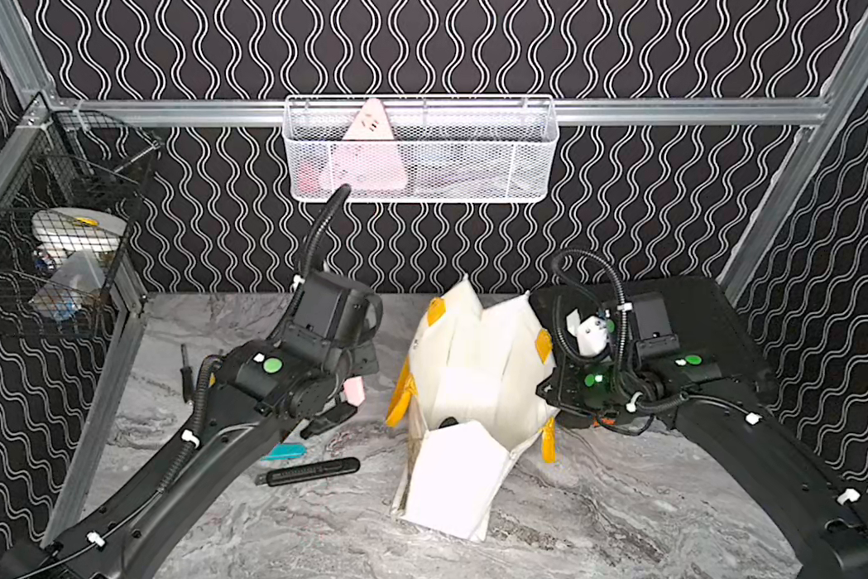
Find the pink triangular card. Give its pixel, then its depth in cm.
(361, 159), 88.1 cm
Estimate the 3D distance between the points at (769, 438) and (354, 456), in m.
0.618
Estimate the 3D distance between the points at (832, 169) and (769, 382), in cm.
34.4
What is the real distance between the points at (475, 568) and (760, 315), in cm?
73.5
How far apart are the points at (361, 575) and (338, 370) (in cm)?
41.4
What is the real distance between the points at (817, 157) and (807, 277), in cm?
19.1
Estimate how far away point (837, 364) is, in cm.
93.6
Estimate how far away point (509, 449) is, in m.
0.758
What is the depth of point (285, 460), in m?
0.998
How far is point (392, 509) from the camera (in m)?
0.943
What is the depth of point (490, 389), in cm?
109.9
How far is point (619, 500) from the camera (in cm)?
96.2
